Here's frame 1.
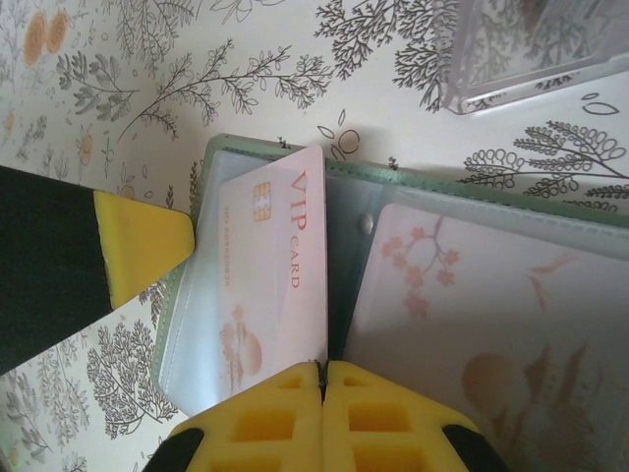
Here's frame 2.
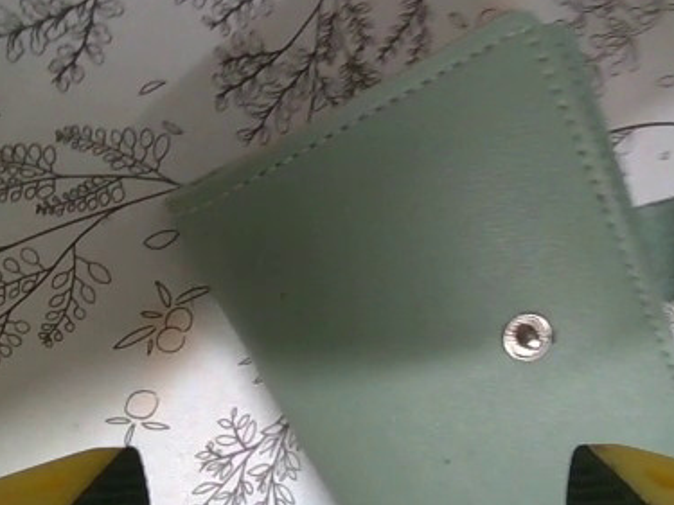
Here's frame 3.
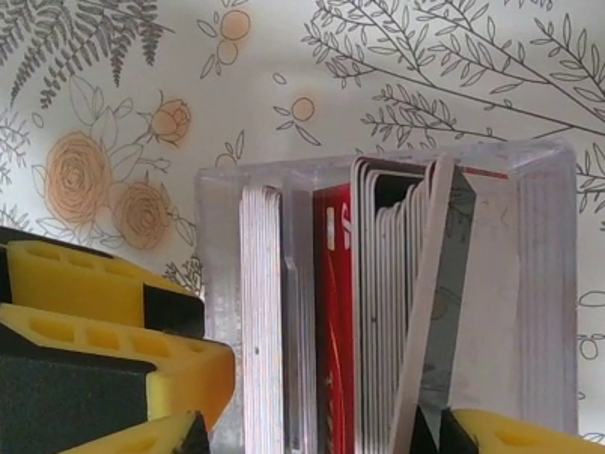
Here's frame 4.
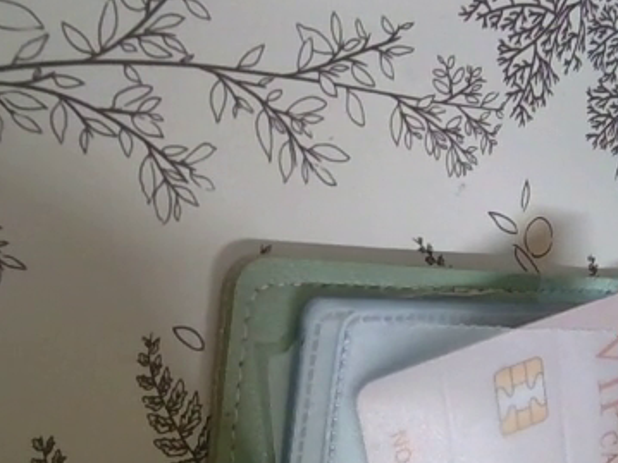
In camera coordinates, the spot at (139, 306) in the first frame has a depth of 17.4 centimetres.
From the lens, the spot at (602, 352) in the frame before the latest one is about 15.8 centimetres away.
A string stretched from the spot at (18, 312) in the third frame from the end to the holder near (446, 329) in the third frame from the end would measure 7.4 centimetres.
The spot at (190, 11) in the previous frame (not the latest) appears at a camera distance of 22.2 centimetres.
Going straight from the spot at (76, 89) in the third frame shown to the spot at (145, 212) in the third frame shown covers 6.6 centimetres.
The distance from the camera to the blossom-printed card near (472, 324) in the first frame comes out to 8.8 centimetres.
